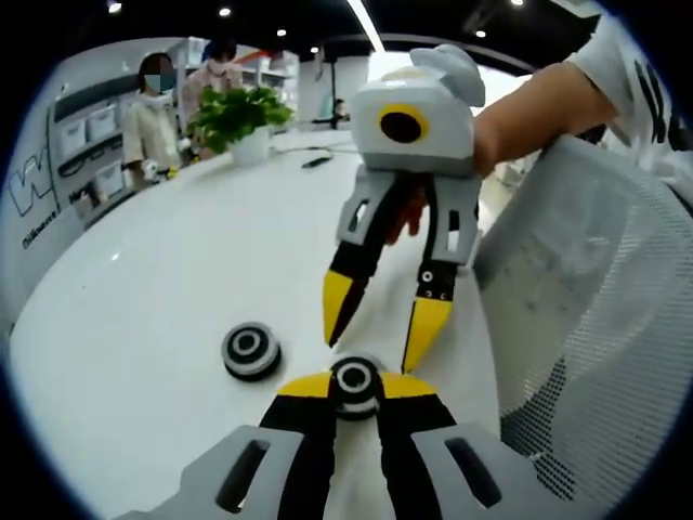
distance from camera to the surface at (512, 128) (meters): 0.159
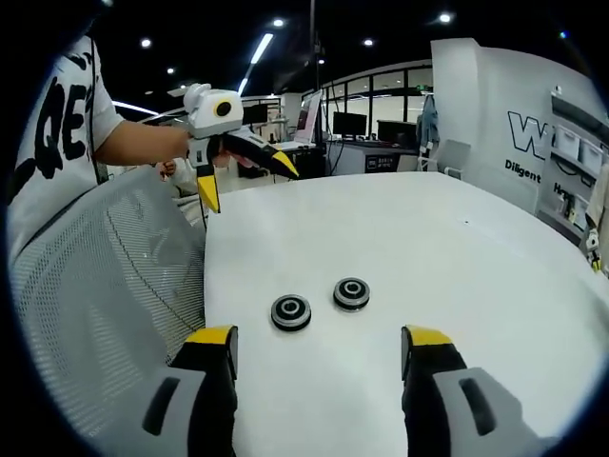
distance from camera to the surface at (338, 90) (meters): 3.998
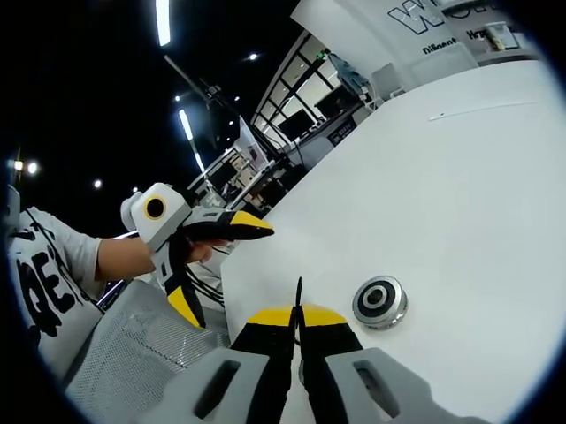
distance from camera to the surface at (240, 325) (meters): 0.237
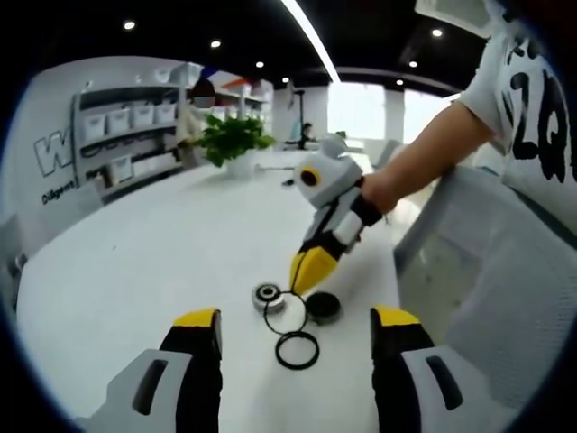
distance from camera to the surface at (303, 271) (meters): 0.174
